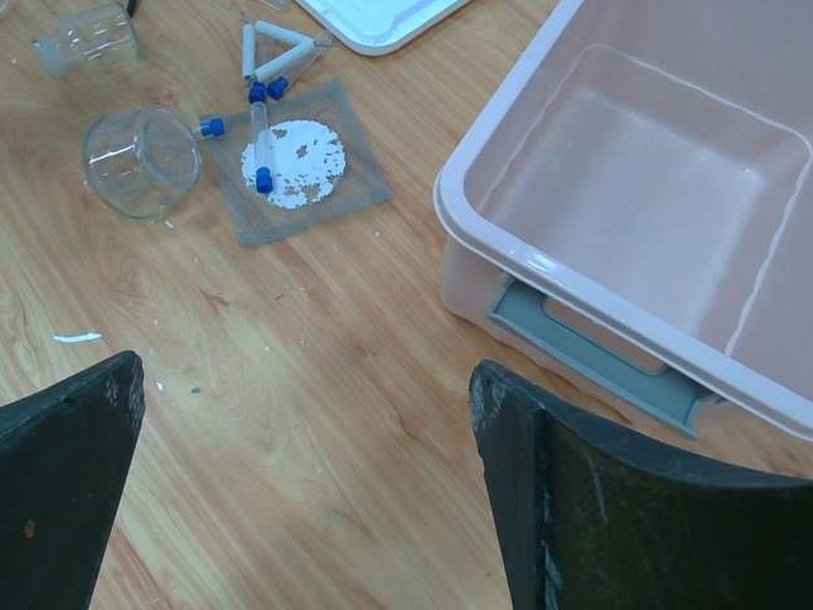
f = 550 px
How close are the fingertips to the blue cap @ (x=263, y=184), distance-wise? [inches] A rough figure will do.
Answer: 12 inches
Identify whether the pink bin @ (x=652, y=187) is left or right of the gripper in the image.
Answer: right
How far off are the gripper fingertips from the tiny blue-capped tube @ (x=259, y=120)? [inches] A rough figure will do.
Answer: 14 inches
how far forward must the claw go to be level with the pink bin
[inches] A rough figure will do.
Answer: 10 inches
